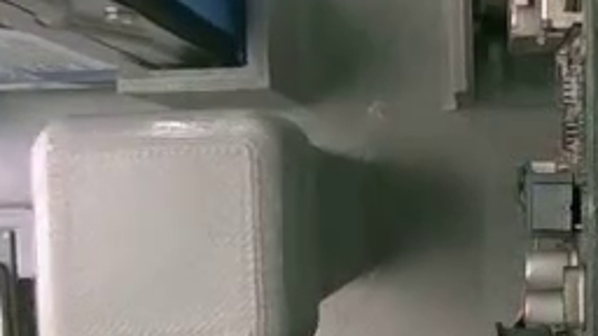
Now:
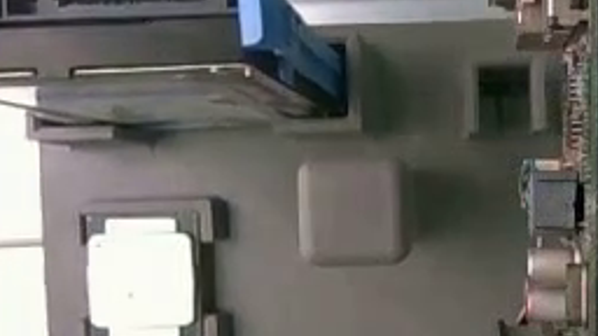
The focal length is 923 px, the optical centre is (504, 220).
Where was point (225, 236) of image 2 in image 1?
hidden
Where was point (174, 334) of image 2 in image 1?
out of view
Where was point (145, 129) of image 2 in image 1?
out of view
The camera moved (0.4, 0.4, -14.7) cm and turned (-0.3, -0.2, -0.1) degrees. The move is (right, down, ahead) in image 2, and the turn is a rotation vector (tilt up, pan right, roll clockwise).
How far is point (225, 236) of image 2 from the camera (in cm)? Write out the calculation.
Same point in image 1: hidden, so can't triangulate
Depth by eye ≈ 38.2 cm
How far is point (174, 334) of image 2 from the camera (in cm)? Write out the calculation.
Same point in image 1: out of view, so can't triangulate
Depth by eye ≈ 37.1 cm
